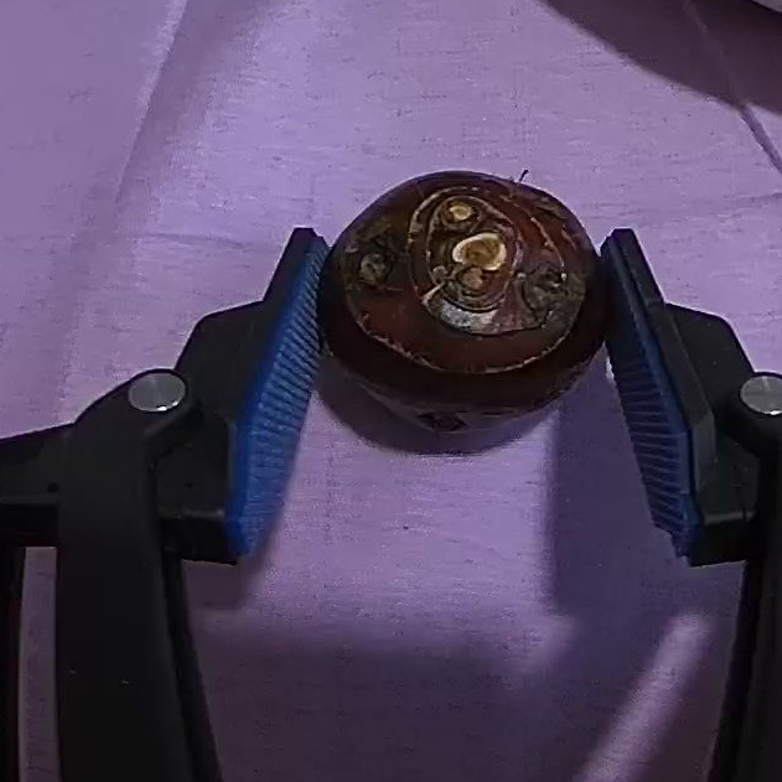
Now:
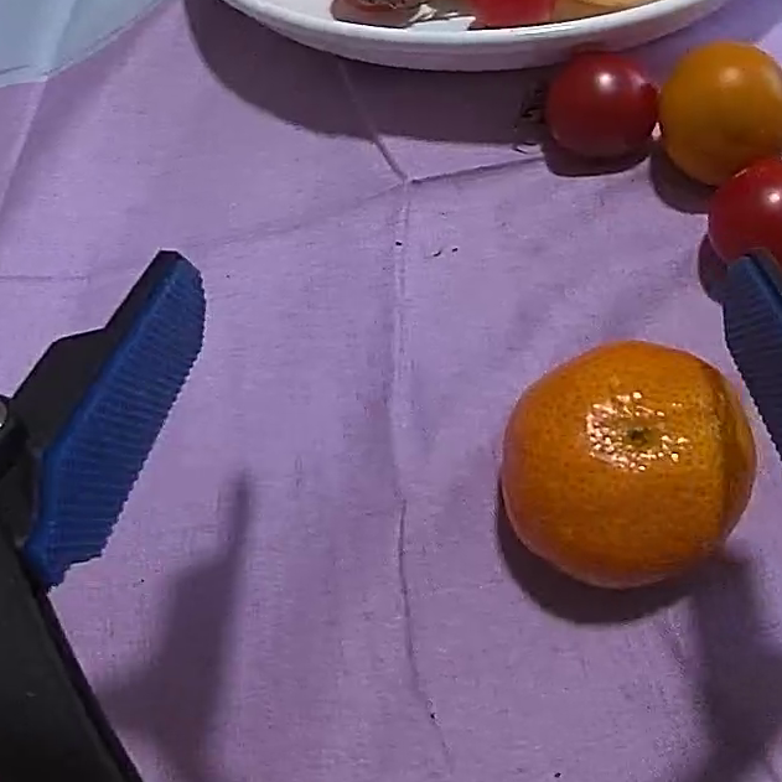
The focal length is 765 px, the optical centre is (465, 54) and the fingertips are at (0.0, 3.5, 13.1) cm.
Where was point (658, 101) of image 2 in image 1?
out of view
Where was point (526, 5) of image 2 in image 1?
out of view
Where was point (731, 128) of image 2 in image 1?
out of view
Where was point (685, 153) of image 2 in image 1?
out of view
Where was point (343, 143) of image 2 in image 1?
[701, 105]
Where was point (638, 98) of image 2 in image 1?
out of view
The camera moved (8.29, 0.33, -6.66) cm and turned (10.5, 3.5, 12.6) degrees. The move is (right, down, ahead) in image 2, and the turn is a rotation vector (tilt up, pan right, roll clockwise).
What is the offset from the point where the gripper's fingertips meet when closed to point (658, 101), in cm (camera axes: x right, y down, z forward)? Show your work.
Match in image 1: out of view, so can't triangulate
Depth by eye ≈ 20.2 cm
Right of the camera = (x - centre x) · depth / focal length = (658 - 465) · 20.2 / 765 = 5.1 cm
Down from the camera = (y - centre y) · depth / focal length = (101 - 54) · 20.2 / 765 = 1.2 cm
Offset = (right, down, depth) - fingertips = (5.1, 1.2, 20.2) - (0.0, 3.5, 13.1) = (5.1, -2.3, 7.1) cm
Would the fingertips close on that exact spot? no
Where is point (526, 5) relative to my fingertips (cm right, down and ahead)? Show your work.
Match in image 1: out of view, so can't triangulate
Depth by eye ≈ 22.8 cm
Right of the camera = (x - centre x) · depth / focal length = (526 - 465) · 22.8 / 765 = 1.8 cm
Down from the camera = (y - centre y) · depth / focal length = (5 - 54) · 22.8 / 765 = -1.5 cm
Offset = (right, down, depth) - fingertips = (1.8, -1.5, 22.8) - (0.0, 3.5, 13.1) = (1.8, -5.0, 9.7) cm
Would the fingertips close on that exact spot? no
